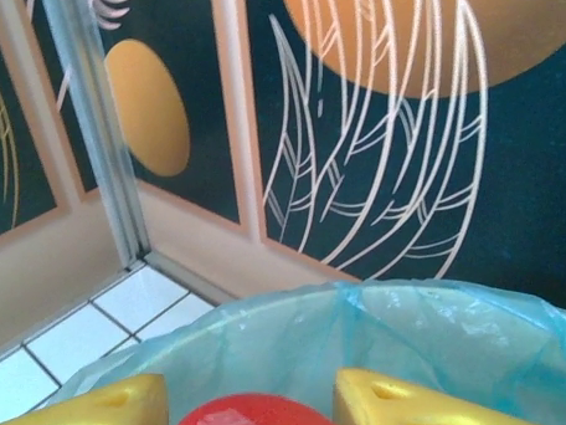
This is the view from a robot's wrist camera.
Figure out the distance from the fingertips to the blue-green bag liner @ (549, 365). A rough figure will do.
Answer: Around 15 cm to the blue-green bag liner @ (549, 365).
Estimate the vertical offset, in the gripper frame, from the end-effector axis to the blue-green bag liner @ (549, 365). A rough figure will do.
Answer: The up/down move of the end effector in its own frame that lines it up with the blue-green bag liner @ (549, 365) is 6 cm down.
